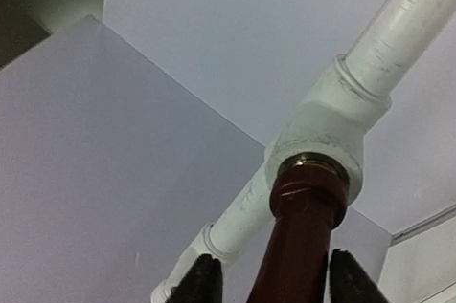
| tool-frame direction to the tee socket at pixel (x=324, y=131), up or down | Up. |
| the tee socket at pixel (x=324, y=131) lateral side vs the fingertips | Right. |
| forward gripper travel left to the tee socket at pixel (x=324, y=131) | 1.7 inches. |
